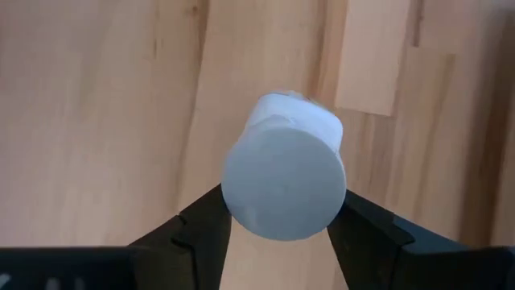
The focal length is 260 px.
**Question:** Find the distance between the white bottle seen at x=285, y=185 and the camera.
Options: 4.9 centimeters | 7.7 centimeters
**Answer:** 7.7 centimeters

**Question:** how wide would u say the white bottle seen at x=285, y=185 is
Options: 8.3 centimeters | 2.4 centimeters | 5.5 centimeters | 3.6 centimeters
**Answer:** 3.6 centimeters

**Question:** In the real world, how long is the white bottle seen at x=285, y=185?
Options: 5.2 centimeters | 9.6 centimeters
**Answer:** 5.2 centimeters

